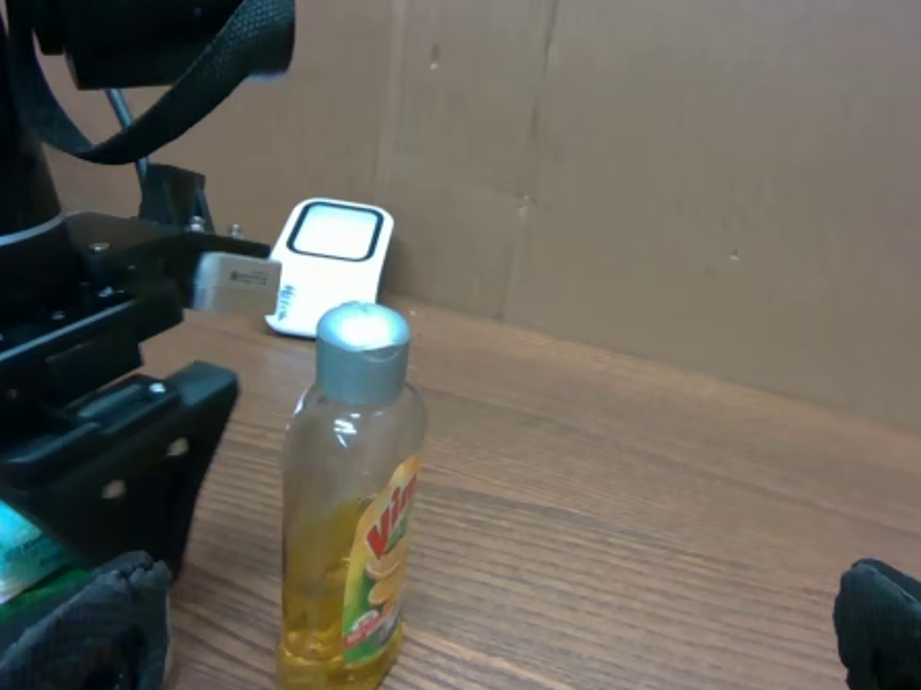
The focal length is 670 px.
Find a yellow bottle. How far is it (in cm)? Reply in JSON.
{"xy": [351, 464], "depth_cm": 22.2}
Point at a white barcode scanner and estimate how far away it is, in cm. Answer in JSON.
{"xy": [332, 244], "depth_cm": 56.3}
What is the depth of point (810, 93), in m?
0.52
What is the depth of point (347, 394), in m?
0.22
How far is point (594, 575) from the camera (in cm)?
36.4
